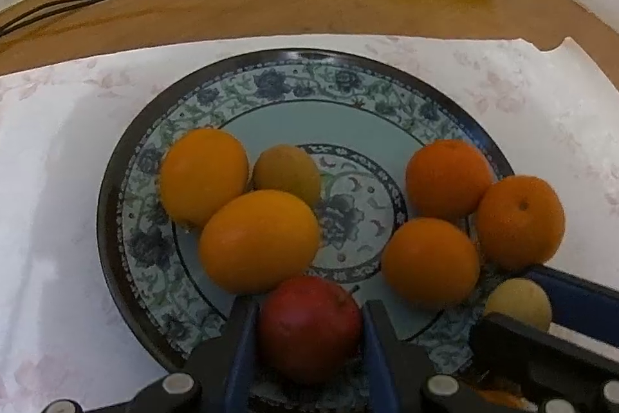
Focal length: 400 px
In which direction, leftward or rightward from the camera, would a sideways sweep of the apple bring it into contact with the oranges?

rightward

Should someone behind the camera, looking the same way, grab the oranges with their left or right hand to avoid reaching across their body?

right

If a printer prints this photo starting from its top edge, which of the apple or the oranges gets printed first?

the oranges

